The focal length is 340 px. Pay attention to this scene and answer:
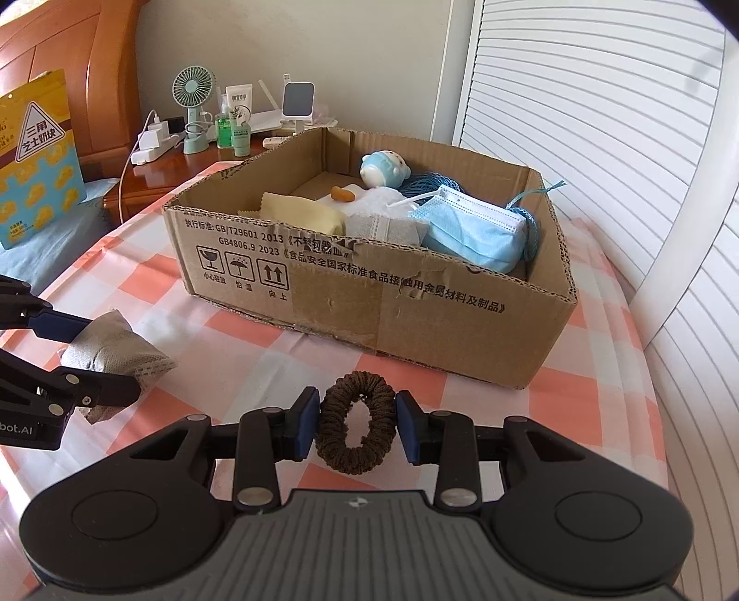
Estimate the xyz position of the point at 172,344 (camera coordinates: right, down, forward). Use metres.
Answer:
(-0.128, 0.018, 0.213)

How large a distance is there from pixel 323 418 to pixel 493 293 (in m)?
0.097

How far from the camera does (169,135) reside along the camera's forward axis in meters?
0.663

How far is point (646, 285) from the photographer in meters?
0.263

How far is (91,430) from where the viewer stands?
158 millimetres

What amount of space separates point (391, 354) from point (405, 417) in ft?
0.324

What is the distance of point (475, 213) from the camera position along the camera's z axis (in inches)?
9.80

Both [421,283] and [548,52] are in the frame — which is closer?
[421,283]

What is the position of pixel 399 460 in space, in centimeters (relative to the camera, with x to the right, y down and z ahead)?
(2.2, 7.4, 16.9)

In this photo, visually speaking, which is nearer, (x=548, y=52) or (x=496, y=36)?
(x=548, y=52)

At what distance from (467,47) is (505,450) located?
0.994 m

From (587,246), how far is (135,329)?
47.3 cm

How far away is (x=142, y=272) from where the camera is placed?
0.266 m

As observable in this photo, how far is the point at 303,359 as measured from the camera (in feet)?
0.694

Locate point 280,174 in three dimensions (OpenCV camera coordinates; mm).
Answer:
(-78, -142, 317)

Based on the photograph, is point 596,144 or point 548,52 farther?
point 548,52

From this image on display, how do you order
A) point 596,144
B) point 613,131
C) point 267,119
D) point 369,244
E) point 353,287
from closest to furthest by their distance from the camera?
point 369,244
point 353,287
point 613,131
point 596,144
point 267,119

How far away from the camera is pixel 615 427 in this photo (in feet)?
0.575

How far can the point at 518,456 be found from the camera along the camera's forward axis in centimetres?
7.1

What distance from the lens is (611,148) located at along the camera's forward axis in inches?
12.67

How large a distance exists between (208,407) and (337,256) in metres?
0.113

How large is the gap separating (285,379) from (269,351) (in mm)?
25

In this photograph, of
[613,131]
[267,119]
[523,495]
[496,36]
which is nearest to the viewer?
[523,495]
